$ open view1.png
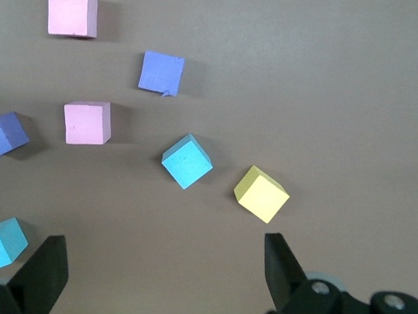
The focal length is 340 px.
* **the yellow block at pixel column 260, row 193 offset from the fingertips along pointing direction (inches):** 14.7
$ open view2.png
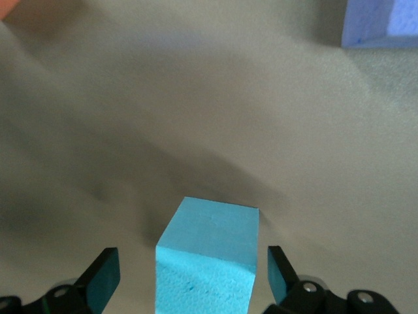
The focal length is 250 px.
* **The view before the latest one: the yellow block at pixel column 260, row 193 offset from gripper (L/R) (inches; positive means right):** 5.2
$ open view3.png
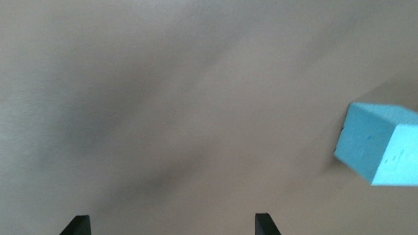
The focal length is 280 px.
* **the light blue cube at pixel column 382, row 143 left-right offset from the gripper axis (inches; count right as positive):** 7.1
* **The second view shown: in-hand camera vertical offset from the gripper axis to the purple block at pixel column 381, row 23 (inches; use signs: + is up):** 4.6
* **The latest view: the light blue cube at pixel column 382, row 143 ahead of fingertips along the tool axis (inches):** 3.2
